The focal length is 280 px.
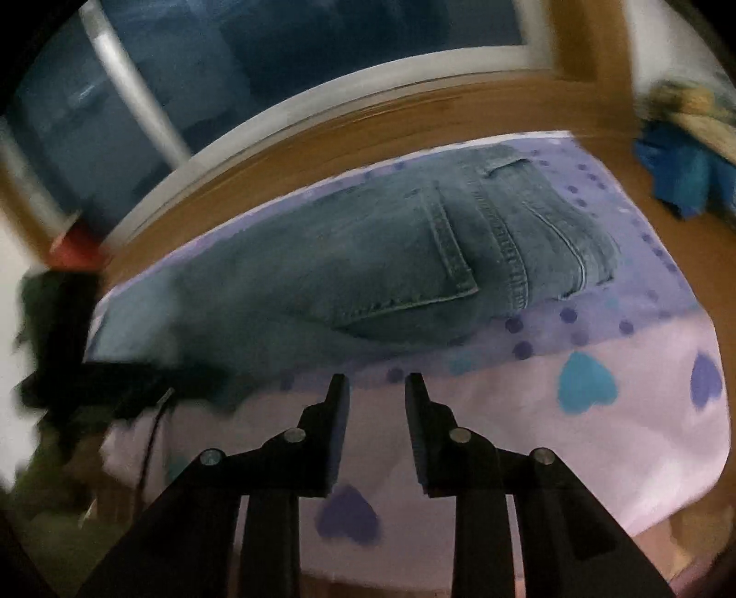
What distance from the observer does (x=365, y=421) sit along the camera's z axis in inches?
6.31

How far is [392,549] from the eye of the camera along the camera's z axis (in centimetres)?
11.3

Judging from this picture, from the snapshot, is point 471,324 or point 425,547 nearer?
point 425,547

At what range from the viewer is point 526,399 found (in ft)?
0.417

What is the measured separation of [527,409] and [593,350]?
5.4cm

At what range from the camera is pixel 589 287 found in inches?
5.45

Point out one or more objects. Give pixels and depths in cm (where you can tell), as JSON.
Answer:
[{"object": "dark window", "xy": [275, 60]}, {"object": "lilac sheet", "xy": [552, 414], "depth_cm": 11.6}, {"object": "jeans", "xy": [377, 272]}, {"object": "wooden ledge", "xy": [321, 137]}]

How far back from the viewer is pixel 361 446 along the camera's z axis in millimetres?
153

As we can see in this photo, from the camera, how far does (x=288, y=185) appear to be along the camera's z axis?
0.410 m

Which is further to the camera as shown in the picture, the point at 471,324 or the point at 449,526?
the point at 471,324

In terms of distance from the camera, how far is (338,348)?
188mm

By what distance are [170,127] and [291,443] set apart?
0.666 m

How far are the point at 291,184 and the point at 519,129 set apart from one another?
0.360 m

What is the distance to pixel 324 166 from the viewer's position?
387 millimetres

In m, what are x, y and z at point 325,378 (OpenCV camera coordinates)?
(-0.030, 0.048, 0.187)

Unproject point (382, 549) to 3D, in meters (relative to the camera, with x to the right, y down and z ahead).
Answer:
(0.007, 0.135, 0.115)

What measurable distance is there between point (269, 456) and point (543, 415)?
0.129 m
